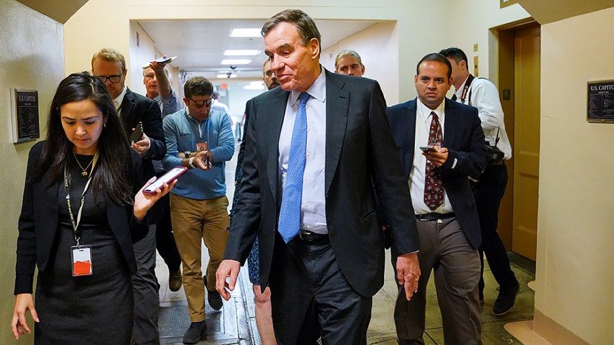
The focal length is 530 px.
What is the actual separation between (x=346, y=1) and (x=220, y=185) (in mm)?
3551

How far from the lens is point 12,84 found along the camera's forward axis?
2.48 m

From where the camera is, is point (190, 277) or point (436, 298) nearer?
point (190, 277)

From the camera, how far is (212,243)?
150 inches

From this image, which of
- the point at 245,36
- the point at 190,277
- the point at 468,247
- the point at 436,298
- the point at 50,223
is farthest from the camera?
the point at 245,36

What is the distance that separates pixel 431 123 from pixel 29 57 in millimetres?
2123

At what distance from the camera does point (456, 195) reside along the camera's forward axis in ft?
9.16

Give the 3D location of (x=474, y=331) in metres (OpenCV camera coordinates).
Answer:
(0.88, 0.84, 2.79)

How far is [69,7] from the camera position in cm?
316

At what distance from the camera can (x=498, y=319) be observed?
385 cm

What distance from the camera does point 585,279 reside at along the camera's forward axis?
3.04 meters

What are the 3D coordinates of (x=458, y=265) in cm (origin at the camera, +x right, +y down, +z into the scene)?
(80, 49, 278)

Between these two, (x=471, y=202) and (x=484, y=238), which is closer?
(x=471, y=202)

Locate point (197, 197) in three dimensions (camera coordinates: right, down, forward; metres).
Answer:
(-0.75, 0.17, 3.63)

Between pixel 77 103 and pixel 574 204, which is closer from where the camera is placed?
pixel 77 103

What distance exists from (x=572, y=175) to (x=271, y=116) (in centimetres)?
195

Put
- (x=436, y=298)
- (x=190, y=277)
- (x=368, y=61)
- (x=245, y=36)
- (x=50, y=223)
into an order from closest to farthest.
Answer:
(x=50, y=223)
(x=190, y=277)
(x=436, y=298)
(x=368, y=61)
(x=245, y=36)

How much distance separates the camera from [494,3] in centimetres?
514

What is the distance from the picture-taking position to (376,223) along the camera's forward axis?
84.4 inches

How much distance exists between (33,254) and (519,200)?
4.52 meters

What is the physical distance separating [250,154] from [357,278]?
0.68 m

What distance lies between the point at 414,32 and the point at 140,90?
12.7ft

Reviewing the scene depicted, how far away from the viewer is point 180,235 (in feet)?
12.0
